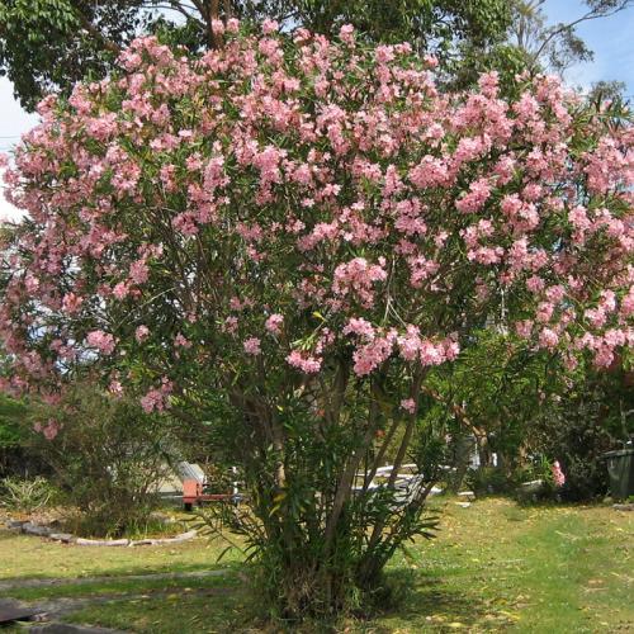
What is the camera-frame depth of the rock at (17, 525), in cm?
1664.1
